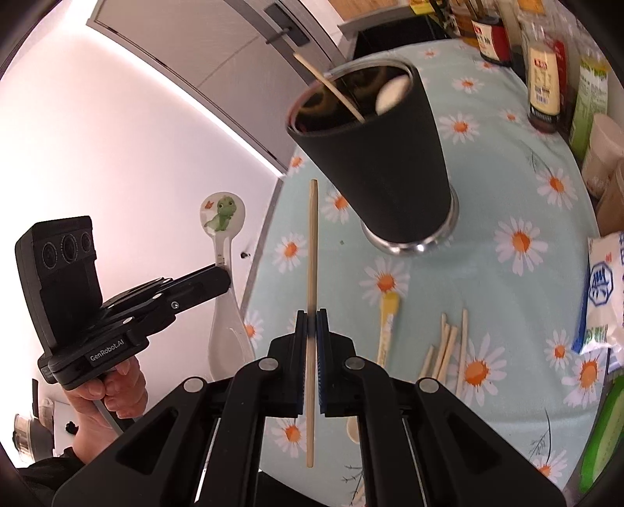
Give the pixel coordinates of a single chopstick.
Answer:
[312, 250]

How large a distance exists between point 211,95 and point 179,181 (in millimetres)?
588

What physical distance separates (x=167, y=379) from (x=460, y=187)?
1.581m

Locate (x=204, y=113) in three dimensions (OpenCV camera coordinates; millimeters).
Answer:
(-713, -983, 1286)

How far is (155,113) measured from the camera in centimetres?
102.1

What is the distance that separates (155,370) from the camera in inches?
41.88

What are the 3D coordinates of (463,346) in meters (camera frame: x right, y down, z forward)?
(0.138, 0.079, 0.172)

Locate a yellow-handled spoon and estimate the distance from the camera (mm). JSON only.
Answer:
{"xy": [388, 324], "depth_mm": 221}

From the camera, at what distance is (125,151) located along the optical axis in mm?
928

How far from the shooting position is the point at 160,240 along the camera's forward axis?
1.172 m

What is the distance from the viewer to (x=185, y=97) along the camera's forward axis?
1141mm

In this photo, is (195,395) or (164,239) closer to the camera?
(195,395)

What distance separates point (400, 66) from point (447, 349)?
0.767 feet

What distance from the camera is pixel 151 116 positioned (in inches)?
39.54

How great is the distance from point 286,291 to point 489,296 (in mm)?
242

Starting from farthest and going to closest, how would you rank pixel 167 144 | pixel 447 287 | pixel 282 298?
pixel 167 144 > pixel 282 298 > pixel 447 287

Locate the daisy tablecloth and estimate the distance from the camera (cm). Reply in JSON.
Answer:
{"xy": [507, 281], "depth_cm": 16.7}

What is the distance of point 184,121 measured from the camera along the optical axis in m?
1.190

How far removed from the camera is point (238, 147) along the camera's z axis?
1556mm

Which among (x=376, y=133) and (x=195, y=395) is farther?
(x=376, y=133)
